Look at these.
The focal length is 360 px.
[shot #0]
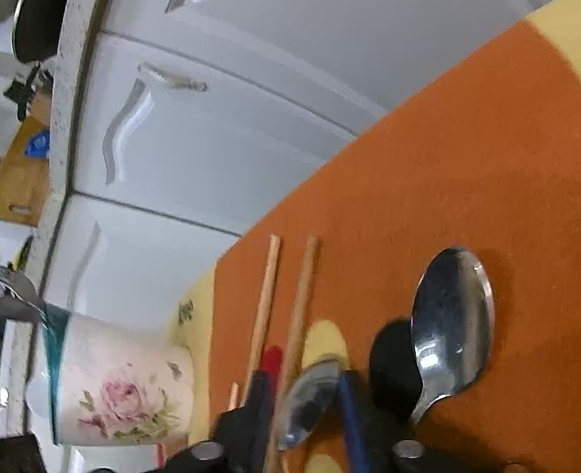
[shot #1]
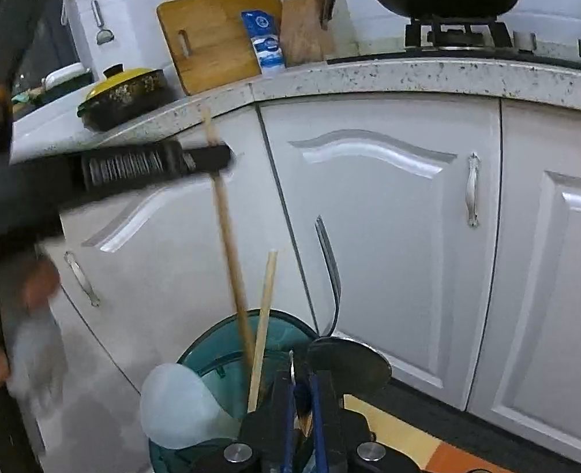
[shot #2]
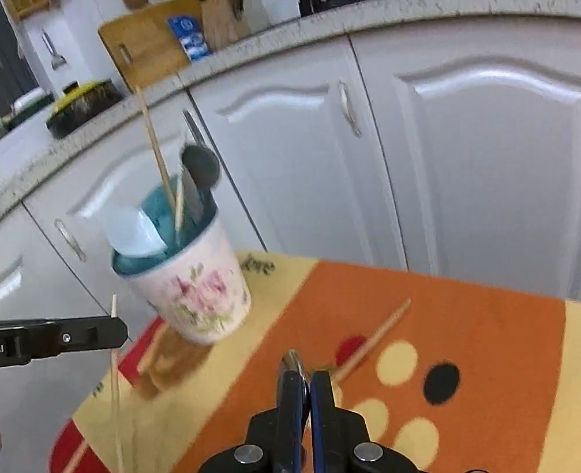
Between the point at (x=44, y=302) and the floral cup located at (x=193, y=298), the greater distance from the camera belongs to the point at (x=44, y=302).
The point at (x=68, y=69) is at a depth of 99.9 centimeters.
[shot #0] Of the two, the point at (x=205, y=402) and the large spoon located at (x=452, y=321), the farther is the point at (x=205, y=402).
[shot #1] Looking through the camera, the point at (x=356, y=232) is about 65.9 centimeters away.
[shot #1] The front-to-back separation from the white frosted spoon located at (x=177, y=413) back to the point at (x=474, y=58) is 18.2 centimeters.
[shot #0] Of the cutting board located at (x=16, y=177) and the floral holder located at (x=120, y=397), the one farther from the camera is the cutting board.
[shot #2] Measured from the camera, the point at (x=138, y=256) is 34.5 centimeters away.
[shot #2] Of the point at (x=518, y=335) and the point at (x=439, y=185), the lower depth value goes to the point at (x=518, y=335).
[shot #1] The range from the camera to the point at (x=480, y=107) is 37.7 centimeters.
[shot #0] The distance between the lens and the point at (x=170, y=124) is 56.2 centimeters.
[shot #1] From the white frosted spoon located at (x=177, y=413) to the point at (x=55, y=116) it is 100.0 centimeters.
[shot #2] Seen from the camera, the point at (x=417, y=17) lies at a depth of 41.0 centimeters.
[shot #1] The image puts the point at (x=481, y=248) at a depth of 47.5 centimeters.
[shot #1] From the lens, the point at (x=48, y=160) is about 7.8 centimeters away.
